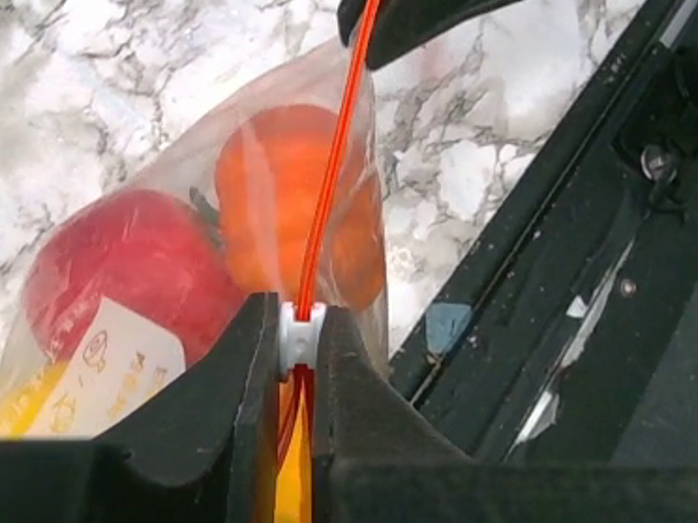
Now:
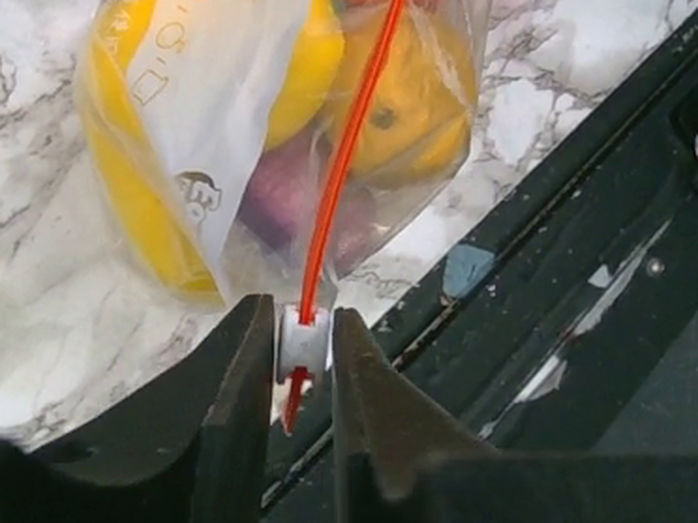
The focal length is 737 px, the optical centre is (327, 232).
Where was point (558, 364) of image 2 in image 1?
[551, 399]
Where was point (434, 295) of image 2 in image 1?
[420, 355]
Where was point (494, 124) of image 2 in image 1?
[444, 187]
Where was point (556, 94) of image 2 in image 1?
[498, 147]
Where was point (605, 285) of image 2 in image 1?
[582, 315]
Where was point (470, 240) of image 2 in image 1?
[444, 298]
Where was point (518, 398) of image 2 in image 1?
[519, 439]
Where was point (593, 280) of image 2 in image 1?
[570, 312]
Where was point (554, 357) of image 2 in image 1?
[546, 392]
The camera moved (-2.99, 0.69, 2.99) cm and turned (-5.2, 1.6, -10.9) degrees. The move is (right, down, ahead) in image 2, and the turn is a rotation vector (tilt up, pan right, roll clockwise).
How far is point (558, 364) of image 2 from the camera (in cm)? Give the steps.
In image 1: (551, 399)
Lens distortion: small
Corrected for the turn = (551, 399) rotated by (5.2, -1.6, 10.9) degrees = (497, 365)
Shift in x = 497 - 558 = -61 px
Pixels from centre = 497 - 327 = 170 px
Depth = (focal length · move right - pixels from centre · move ahead) / shift = (737 · (-2.99) - 170 · 2.99) / (-61) = (-2203.63 - 508.3) / (-61) = -2711.93 / (-61) = 44.5 cm
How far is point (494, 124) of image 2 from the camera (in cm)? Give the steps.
In image 1: (444, 187)
Lens distortion: small
Corrected for the turn = (444, 187) rotated by (5.2, -1.6, 10.9) degrees = (437, 141)
Shift in x = 437 - 494 = -57 px
Pixels from centre = 437 - 327 = 110 px
Depth = (focal length · move right - pixels from centre · move ahead) / shift = (737 · (-2.99) - 110 · 2.99) / (-57) = (-2203.63 - 328.9) / (-57) = -2532.53 / (-57) = 44.4 cm
